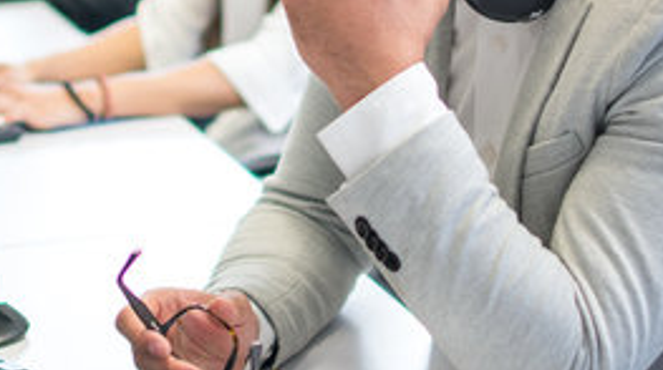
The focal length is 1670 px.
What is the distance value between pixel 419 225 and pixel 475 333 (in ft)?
0.26

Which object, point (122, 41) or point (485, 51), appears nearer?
point (485, 51)

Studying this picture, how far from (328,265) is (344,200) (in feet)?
0.85

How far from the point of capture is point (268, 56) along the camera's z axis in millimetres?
2215

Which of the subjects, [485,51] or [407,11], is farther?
[485,51]

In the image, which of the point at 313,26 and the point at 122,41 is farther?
the point at 122,41

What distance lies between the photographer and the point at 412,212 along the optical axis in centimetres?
108

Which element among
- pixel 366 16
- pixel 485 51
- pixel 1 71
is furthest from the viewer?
pixel 1 71

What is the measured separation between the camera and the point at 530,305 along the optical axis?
107 centimetres

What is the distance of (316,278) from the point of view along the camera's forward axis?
1333 millimetres

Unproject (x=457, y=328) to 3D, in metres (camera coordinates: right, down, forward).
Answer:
(0.08, 0.09, 1.09)

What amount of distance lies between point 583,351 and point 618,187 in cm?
11

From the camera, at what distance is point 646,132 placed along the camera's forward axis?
3.65ft

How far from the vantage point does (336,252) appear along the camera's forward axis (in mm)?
1371

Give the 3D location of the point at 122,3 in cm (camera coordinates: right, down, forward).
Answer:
(-41, -35, 323)

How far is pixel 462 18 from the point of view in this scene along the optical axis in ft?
4.54

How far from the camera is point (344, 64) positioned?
1126mm

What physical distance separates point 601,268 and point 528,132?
0.15 meters

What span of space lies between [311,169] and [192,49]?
121 cm

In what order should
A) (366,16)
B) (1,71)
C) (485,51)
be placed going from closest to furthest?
(366,16)
(485,51)
(1,71)

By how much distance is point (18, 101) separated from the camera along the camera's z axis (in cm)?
206

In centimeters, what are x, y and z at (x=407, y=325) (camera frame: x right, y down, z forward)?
(6, 11, 135)

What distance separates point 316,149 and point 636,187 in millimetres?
386
